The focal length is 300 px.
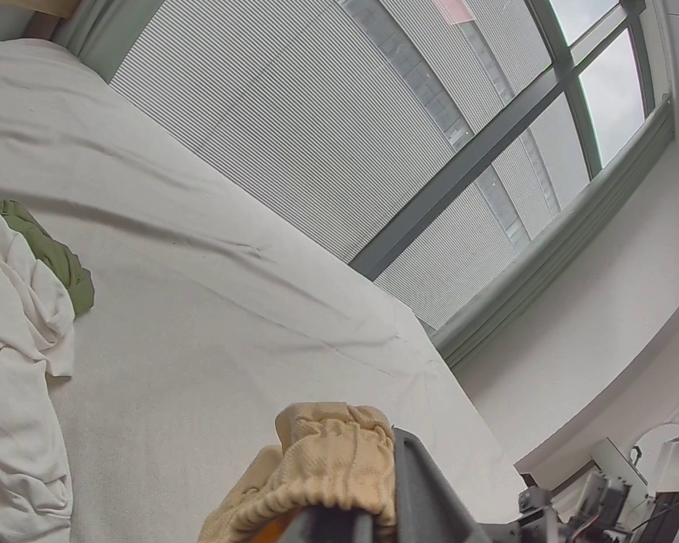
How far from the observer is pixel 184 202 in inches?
25.30

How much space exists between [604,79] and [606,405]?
7.453 feet

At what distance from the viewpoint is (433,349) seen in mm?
1345

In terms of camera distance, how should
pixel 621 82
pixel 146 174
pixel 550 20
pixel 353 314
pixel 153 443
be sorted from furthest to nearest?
pixel 621 82 → pixel 550 20 → pixel 353 314 → pixel 146 174 → pixel 153 443

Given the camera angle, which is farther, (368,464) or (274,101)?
(274,101)

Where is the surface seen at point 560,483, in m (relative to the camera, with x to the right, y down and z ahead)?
(1.609, 1.605, 1.570)

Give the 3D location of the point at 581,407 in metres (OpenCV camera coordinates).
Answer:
(1.395, 0.803, 1.317)

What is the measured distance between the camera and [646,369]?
1508 millimetres

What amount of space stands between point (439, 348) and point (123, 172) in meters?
1.778

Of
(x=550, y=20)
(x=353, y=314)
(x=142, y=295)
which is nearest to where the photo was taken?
(x=142, y=295)

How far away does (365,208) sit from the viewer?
4.678ft

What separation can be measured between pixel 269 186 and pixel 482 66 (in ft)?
3.776

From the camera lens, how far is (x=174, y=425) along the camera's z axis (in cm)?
27.6

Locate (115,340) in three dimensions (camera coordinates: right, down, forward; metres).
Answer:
(-0.254, 0.075, 0.295)

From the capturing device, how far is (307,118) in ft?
3.721

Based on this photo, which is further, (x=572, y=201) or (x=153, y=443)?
(x=572, y=201)

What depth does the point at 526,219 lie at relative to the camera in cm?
159.8

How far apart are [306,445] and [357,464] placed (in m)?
0.013

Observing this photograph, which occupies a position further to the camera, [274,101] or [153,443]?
[274,101]

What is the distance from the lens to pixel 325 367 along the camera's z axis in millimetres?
571

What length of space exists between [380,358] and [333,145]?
0.889 metres

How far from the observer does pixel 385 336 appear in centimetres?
97.6

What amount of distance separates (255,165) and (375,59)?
2.139 feet
